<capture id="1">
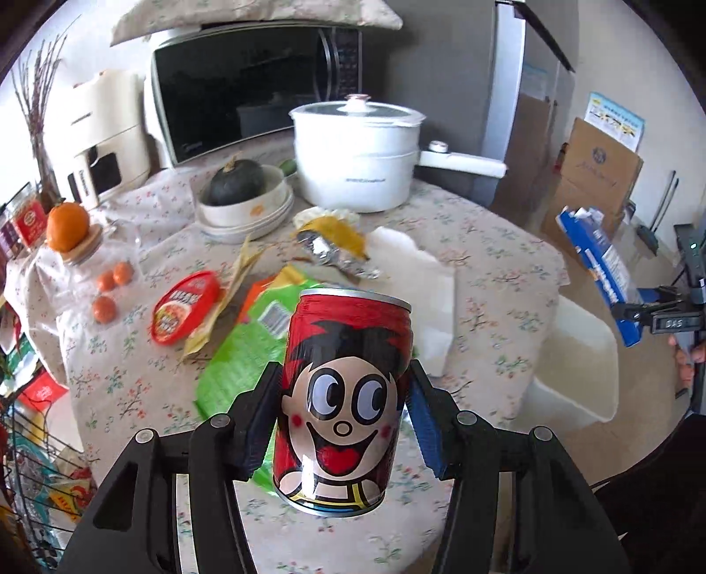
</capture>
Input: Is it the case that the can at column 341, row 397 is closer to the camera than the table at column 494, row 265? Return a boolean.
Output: true
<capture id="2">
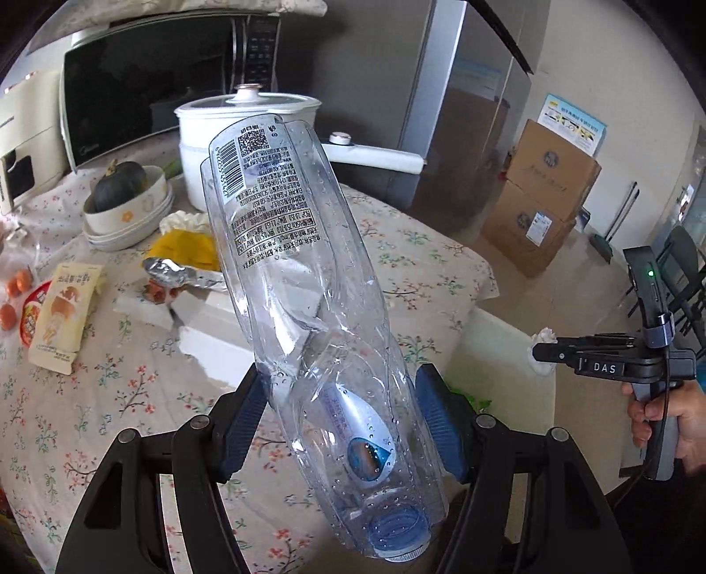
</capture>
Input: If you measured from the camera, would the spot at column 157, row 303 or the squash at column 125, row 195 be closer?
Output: Looks like the spot at column 157, row 303.
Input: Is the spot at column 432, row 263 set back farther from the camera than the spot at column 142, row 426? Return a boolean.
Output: true
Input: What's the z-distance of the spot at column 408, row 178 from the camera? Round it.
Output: Estimated at 56 centimetres.
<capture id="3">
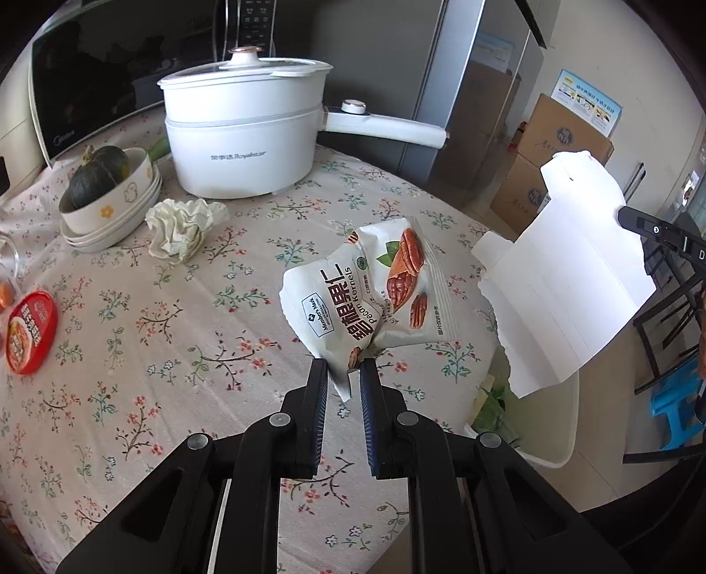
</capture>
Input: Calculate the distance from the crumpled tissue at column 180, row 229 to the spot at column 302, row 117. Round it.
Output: That's roughly 19 centimetres.
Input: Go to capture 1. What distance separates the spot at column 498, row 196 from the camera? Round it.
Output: Looks like 60 centimetres.
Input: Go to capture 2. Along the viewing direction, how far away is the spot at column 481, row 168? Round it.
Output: The spot at column 481, row 168 sits about 83 centimetres away.
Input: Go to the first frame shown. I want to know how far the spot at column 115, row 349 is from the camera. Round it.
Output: It's roughly 27 centimetres from the lens.
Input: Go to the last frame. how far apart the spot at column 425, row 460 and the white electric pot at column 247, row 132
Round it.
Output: Best guess: 32 centimetres.
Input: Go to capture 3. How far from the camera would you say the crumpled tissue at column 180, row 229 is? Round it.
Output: Depth: 23 centimetres.
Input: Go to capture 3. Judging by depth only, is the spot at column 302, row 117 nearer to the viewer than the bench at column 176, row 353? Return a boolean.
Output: false
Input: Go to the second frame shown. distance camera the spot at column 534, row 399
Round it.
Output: It's 35 centimetres away.
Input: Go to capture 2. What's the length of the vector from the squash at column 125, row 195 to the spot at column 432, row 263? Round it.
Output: That's roughly 47 centimetres.
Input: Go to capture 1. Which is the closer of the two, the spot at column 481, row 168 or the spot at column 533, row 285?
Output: That's the spot at column 533, row 285.
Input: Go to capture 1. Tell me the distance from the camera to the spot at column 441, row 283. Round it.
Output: Approximately 35 centimetres.
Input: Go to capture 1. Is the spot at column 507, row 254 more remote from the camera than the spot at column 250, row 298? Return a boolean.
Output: true
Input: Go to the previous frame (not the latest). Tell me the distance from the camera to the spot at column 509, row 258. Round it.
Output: Approximately 107 centimetres.
